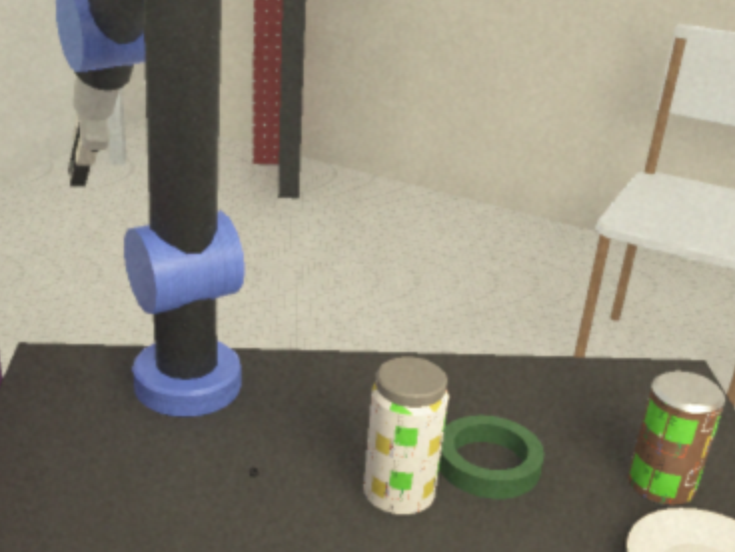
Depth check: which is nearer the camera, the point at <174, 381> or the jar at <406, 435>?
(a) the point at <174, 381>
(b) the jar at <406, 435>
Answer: (b) the jar at <406, 435>
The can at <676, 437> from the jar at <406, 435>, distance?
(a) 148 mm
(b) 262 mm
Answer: (b) 262 mm
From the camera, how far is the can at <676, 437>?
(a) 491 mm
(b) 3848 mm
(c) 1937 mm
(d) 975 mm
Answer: (d) 975 mm
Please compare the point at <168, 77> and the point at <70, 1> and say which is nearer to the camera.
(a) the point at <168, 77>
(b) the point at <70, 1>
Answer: (a) the point at <168, 77>
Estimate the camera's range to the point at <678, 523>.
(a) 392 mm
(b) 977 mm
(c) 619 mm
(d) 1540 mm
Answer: (b) 977 mm
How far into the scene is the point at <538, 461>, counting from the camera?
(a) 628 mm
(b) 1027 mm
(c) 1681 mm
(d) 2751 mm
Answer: (b) 1027 mm
